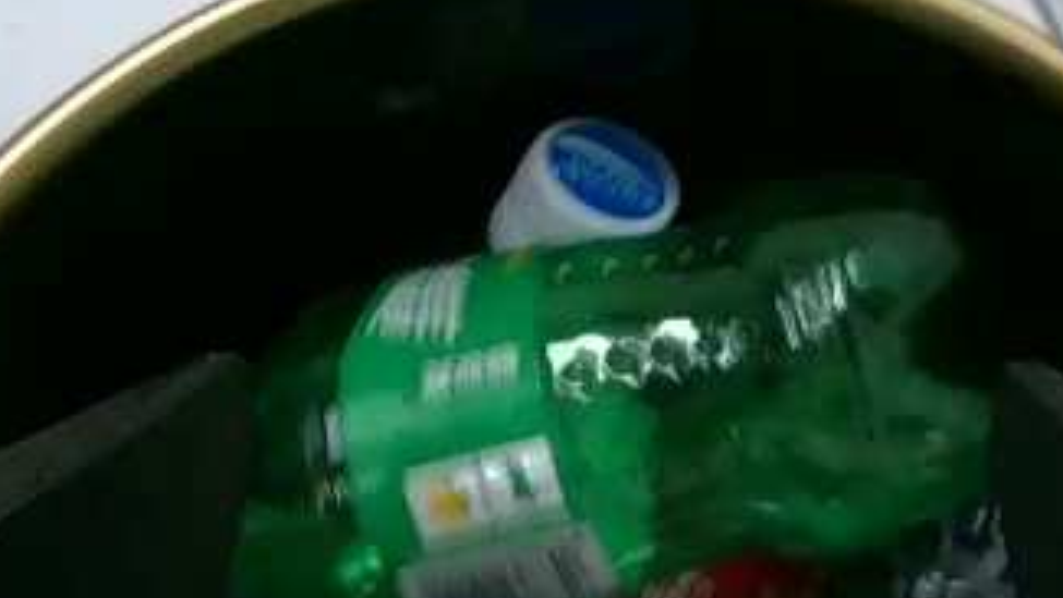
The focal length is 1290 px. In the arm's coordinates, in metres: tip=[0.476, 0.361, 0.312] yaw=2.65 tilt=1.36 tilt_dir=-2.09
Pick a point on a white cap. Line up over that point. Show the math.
White cap: pixel (590, 181)
Going straight down, the gripper lands at: (589, 494)
Gap right in the picture ≈ 0.000 m
Gap up in the picture ≈ 0.064 m
Picture right, in the arm's axes = (cos(yaw), sin(yaw)) = (cos(2.65), sin(2.65)) = (-0.882, 0.472)
Picture up, in the arm's axes = (-sin(yaw), cos(yaw)) = (-0.472, -0.882)
Move = gap right * picture right + gap up * picture up = 0.000 * (-0.882, 0.472) + 0.064 * (-0.472, -0.882) = (-0.030, -0.056) m
New position = tip + move = (0.476, 0.361) + (-0.030, -0.056) = (0.446, 0.305) m
Length of the move = sqrt((-0.030)^2 + (-0.056)^2) = 0.064 m
Already lined up (within 0.02 m)? 0.064 >= 0.02, so no
